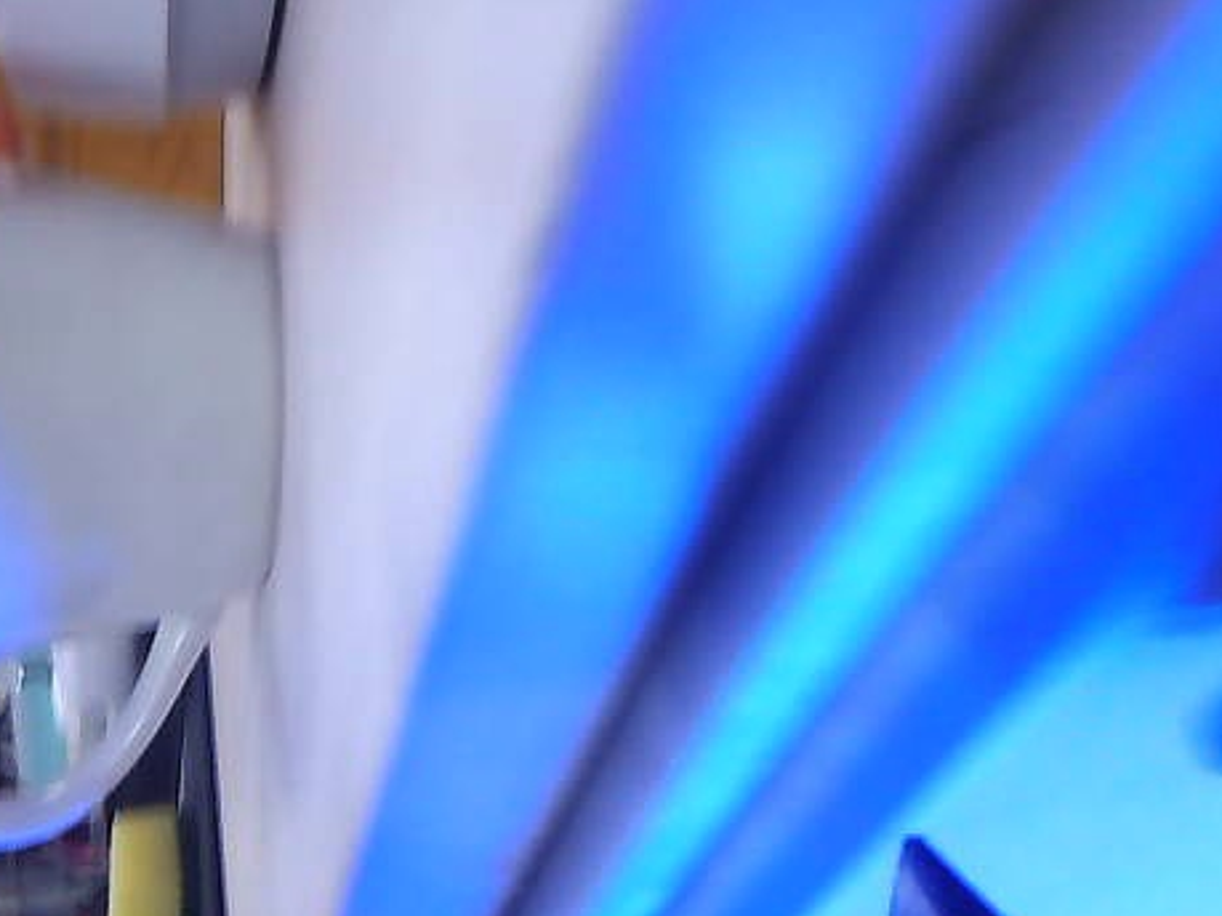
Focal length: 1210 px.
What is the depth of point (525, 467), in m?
0.092
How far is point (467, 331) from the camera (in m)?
0.098
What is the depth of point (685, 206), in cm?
7.3
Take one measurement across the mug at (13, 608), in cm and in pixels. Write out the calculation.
Physical span ≈ 13.4 cm
Endpoints: (2, 849), (33, 178)
Apparent span = √((33 − 2)² + (849 − 178)²) = 672 px
